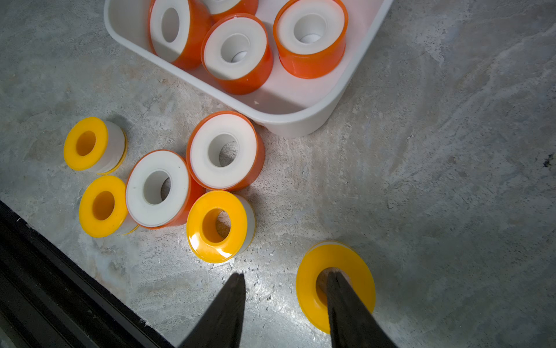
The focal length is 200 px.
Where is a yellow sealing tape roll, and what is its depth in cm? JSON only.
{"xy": [105, 218], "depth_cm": 20.1}
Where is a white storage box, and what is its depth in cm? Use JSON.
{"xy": [292, 105], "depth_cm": 19.9}
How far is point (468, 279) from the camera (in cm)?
15.0
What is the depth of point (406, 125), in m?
0.177
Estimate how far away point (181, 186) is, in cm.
18.0
